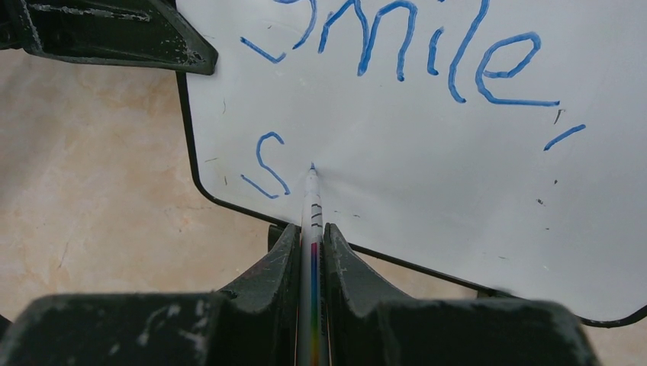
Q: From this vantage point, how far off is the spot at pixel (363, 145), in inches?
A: Roughly 7.0 in.
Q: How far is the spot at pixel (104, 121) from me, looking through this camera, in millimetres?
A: Approximately 292 mm.
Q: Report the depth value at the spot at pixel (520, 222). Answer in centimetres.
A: That's 17.8 cm.
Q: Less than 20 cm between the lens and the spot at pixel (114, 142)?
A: No
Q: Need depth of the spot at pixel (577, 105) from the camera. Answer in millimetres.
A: Close to 137 mm.
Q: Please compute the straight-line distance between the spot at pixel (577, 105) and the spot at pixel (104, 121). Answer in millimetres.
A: I get 341 mm.
